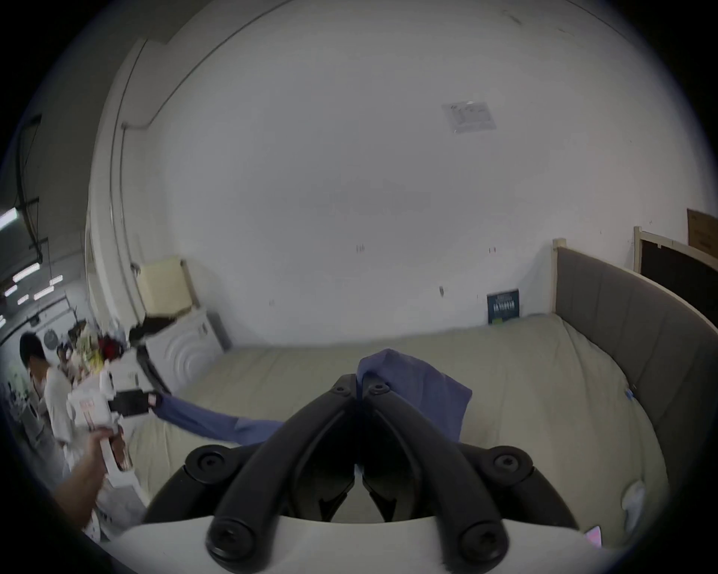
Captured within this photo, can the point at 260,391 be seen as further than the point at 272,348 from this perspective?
No

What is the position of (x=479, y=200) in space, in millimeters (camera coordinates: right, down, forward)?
(532, -383, 789)

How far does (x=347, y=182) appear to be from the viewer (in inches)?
36.08

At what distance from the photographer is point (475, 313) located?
944 mm

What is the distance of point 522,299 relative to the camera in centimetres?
85.5

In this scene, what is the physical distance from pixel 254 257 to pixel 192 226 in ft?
2.35

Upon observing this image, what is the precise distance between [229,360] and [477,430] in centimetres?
137.7

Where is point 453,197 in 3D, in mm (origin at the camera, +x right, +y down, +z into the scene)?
(413, -393, 819)

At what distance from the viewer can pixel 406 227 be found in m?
0.92

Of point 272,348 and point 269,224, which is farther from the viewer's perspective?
point 272,348

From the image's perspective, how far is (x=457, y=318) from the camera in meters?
0.98

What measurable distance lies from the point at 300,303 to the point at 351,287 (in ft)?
1.09

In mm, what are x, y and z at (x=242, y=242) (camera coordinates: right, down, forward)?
(-728, -278, 1177)

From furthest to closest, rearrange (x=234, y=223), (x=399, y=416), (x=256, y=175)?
1. (x=234, y=223)
2. (x=256, y=175)
3. (x=399, y=416)

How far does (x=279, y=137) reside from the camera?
914 millimetres

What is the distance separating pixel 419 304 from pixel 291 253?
2.374 feet

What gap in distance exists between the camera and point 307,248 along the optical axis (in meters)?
1.07

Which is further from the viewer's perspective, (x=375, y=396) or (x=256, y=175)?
(x=256, y=175)

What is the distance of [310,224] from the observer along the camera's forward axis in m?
1.03

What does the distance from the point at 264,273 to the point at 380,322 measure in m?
0.74

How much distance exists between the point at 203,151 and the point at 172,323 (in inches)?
48.67

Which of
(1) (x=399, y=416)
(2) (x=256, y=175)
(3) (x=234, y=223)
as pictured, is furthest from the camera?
(3) (x=234, y=223)

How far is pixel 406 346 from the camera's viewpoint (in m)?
0.93
